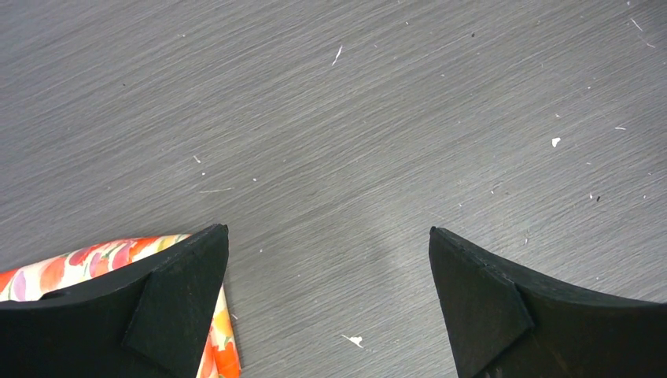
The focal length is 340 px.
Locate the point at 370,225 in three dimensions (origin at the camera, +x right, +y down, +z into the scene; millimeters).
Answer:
(37, 34, 338)

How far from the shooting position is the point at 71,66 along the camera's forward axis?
38.2 centimetres

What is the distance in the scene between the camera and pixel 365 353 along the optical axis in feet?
1.061

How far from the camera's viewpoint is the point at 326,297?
1.090 ft

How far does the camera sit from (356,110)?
0.354 metres

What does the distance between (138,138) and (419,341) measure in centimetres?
35.8

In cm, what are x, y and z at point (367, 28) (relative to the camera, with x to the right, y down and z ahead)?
(3.7, -17.6, 36.6)

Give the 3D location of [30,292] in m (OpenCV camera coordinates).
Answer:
(-0.284, 0.095, 0.315)

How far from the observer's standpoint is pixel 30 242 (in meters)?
0.357

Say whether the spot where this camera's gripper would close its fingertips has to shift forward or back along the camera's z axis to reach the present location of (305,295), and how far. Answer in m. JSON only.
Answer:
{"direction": "forward", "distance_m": 0.184}

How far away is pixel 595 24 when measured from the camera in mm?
351

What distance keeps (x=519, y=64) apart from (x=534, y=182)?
0.406 ft

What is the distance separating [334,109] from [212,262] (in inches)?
10.10

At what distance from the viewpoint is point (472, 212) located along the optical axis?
0.334 metres

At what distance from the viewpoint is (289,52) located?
367 millimetres

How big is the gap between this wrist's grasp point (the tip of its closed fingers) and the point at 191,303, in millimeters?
62

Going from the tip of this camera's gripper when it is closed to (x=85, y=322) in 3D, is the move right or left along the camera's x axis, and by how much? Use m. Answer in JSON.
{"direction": "left", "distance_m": 0.044}

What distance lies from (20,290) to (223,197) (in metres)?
0.204

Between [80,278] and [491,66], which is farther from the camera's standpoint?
[491,66]

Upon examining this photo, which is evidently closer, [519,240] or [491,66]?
[519,240]

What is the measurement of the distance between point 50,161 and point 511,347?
1.508 ft

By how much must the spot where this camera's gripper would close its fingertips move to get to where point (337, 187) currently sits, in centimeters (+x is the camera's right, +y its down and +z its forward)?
(0.7, -2.1, 19.6)

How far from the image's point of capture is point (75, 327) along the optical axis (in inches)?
2.40

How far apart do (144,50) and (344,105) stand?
0.236 m

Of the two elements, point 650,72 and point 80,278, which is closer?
point 80,278
